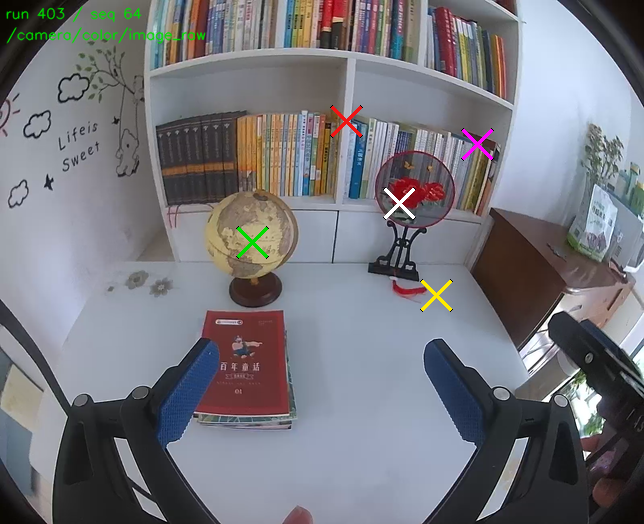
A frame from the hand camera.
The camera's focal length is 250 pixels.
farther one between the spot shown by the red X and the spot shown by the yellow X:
the spot shown by the yellow X
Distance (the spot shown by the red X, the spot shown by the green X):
34.9 centimeters
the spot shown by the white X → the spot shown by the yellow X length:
29.0 centimeters
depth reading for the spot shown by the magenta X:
56.5 centimeters
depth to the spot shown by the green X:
45.8 centimeters
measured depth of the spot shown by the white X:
60.0 centimeters
